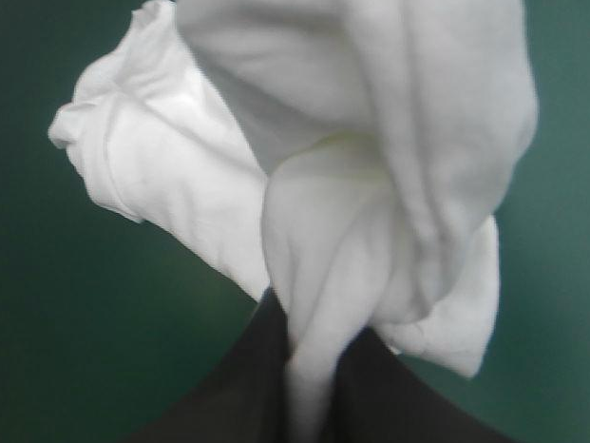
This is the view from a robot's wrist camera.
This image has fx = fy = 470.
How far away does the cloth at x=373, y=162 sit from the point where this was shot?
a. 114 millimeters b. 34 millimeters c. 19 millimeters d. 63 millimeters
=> a. 114 millimeters
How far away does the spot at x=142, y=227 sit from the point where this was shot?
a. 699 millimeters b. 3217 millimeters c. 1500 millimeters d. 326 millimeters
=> d. 326 millimeters
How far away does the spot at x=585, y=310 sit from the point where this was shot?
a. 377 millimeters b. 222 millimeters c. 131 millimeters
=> b. 222 millimeters
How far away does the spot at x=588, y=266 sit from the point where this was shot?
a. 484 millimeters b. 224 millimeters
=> b. 224 millimeters
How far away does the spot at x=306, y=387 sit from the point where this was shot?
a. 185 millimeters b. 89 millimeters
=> b. 89 millimeters
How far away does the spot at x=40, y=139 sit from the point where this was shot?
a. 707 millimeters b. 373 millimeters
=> b. 373 millimeters
